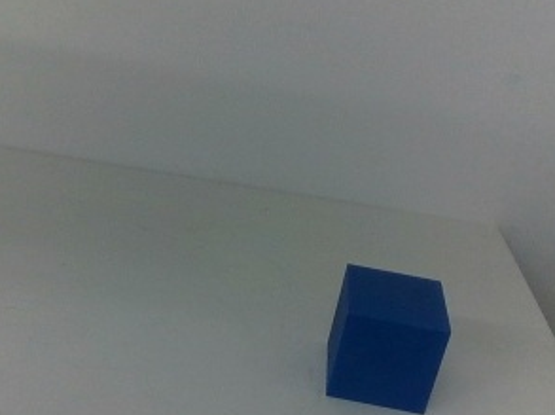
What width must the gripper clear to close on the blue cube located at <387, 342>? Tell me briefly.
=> The span of the blue cube located at <387, 342> from edge to edge is 5.2 centimeters.
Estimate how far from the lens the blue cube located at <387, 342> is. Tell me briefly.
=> From the lens, the blue cube located at <387, 342> is about 39.8 centimeters away.
